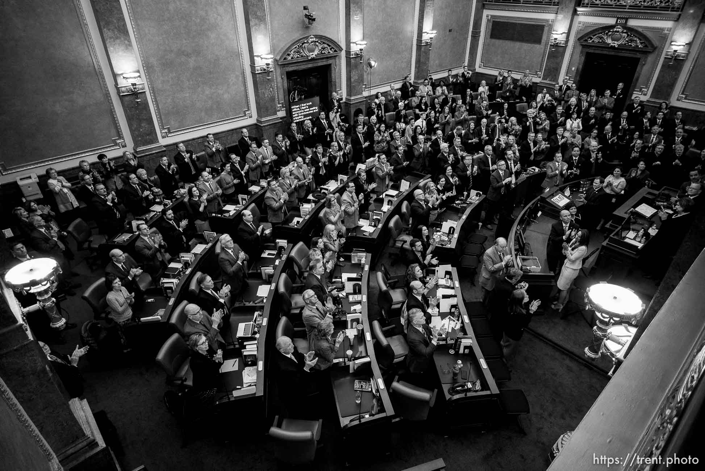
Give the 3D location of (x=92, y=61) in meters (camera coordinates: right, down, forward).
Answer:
(-6.22, -4.16, 9.41)

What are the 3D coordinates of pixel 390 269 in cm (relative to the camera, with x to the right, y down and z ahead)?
(85, 75, 886)

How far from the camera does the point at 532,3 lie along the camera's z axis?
56.0ft

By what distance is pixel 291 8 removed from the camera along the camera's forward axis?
1220 cm

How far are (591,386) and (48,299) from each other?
305 inches

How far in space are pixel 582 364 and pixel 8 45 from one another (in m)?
12.8

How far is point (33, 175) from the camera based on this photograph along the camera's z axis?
9.18m

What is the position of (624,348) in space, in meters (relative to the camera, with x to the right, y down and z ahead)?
(2.26, 0.94, 3.27)

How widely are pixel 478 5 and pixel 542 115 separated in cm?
895

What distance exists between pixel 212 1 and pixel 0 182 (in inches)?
272

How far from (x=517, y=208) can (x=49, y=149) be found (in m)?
11.9

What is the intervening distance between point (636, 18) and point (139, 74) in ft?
55.3

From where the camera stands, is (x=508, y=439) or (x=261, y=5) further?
(x=261, y=5)

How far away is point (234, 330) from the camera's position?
616cm

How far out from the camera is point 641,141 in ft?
36.8

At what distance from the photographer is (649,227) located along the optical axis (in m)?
8.18

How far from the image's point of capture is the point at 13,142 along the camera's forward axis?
8898 millimetres

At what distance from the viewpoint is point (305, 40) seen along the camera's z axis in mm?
12992

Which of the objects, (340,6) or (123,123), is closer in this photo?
(123,123)

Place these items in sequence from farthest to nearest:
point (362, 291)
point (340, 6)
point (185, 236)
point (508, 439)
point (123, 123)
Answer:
point (340, 6) > point (123, 123) > point (185, 236) > point (362, 291) > point (508, 439)

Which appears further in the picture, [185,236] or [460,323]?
[185,236]

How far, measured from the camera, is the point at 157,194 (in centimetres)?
942

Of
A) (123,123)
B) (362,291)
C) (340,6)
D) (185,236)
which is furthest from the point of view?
(340,6)
